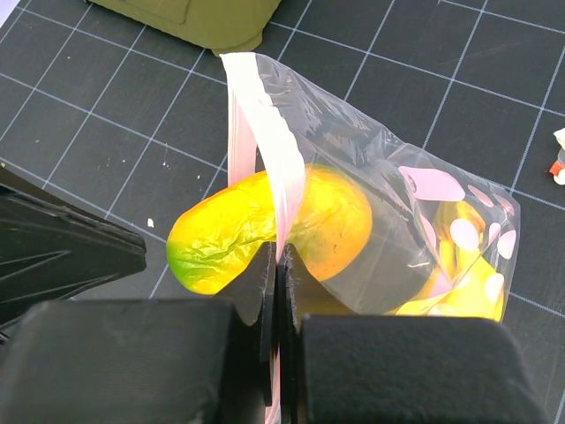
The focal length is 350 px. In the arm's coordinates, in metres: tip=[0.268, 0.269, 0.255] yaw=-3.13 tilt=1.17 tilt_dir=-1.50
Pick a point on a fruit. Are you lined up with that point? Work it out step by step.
Fruit: at (256, 231)
Where the gripper would land, going straight down: (311, 291)
Gap right in the image ≈ -0.010 m
Gap up in the image ≈ 0.011 m
Image right, in the arm's axes = (cos(yaw), sin(yaw)) = (cos(-3.13), sin(-3.13)) = (-1.000, -0.012)
Image up, in the arm's axes = (-sin(yaw), cos(yaw)) = (0.012, -1.000)
Move = gap right * image right + gap up * image up = -0.010 * (-1.000, -0.012) + 0.011 * (0.012, -1.000) = (0.010, -0.011) m
New position = tip + move = (0.268, 0.269) + (0.010, -0.011) = (0.278, 0.258) m
Distance to move = sqrt(0.010^2 + (-0.011)^2) = 0.015 m
Lined up (within 0.02 m)? 0.015 < 0.02, so yes
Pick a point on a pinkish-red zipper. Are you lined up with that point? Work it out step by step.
Pinkish-red zipper: at (265, 132)
Where the gripper would land, going straight down: (311, 291)
Gap right in the image ≈ 0.000 m
Gap up in the image ≈ 0.039 m
Image right, in the arm's axes = (cos(yaw), sin(yaw)) = (cos(-3.13), sin(-3.13)) = (-1.000, -0.012)
Image up, in the arm's axes = (-sin(yaw), cos(yaw)) = (0.012, -1.000)
Move = gap right * image right + gap up * image up = 0.000 * (-1.000, -0.012) + 0.039 * (0.012, -1.000) = (0.000, -0.039) m
New position = tip + move = (0.268, 0.269) + (0.000, -0.039) = (0.268, 0.230) m
Distance to move = sqrt(0.000^2 + (-0.039)^2) = 0.039 m
Lined up (within 0.02 m)? 0.039 >= 0.02, so no
